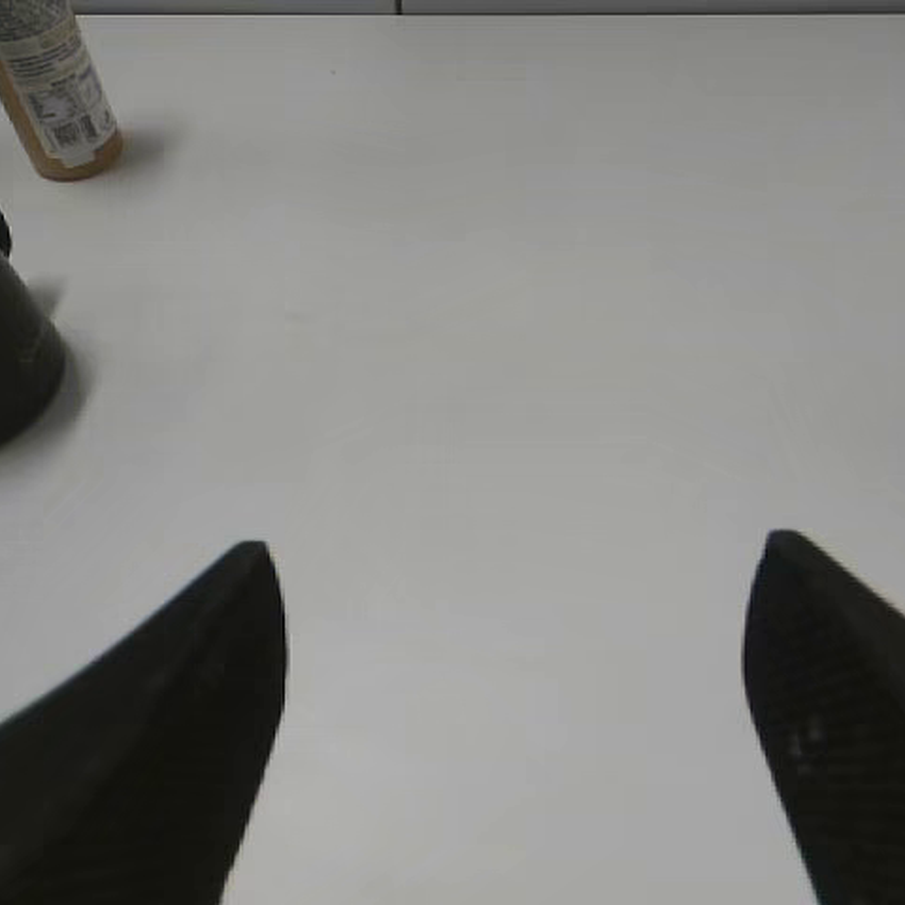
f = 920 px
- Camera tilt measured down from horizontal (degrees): 53 degrees
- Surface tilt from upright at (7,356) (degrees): 3 degrees
